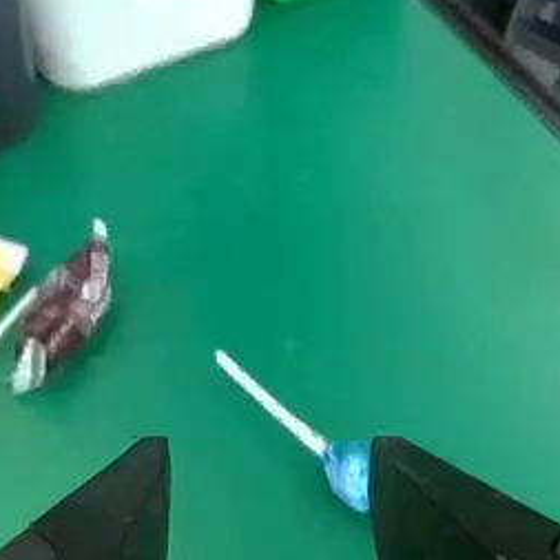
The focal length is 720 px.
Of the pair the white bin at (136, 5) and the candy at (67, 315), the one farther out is the white bin.
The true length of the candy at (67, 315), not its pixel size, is 6.3 cm.
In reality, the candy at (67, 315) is 2.5 cm wide.
